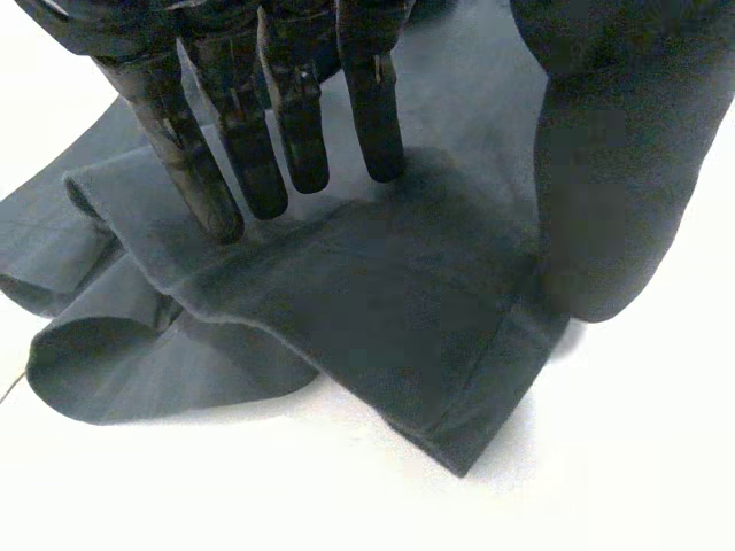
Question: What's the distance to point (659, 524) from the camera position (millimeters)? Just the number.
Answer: 192

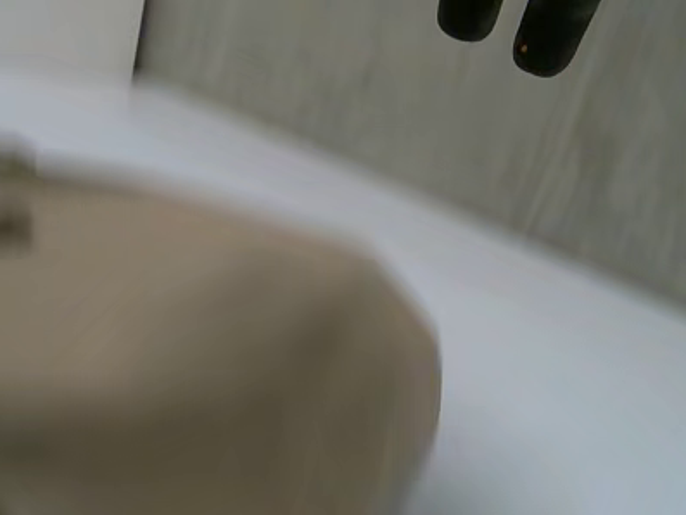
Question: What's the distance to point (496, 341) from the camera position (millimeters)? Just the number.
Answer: 426

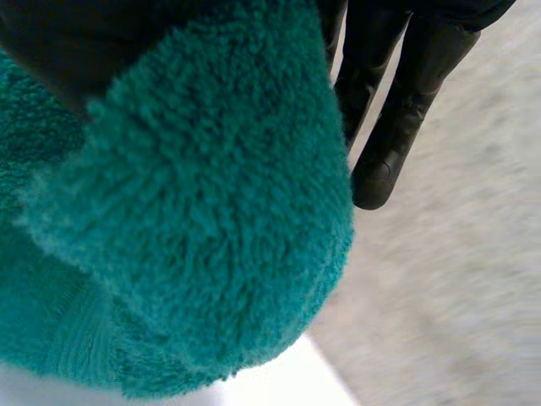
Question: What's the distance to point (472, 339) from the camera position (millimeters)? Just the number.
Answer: 449

